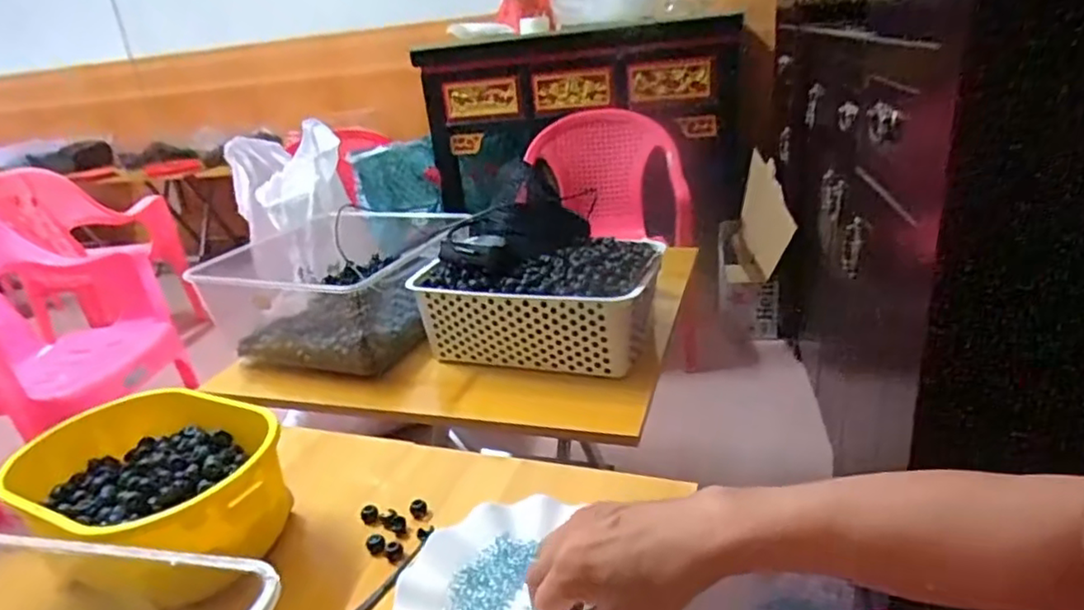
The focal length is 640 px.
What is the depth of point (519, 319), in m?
0.786
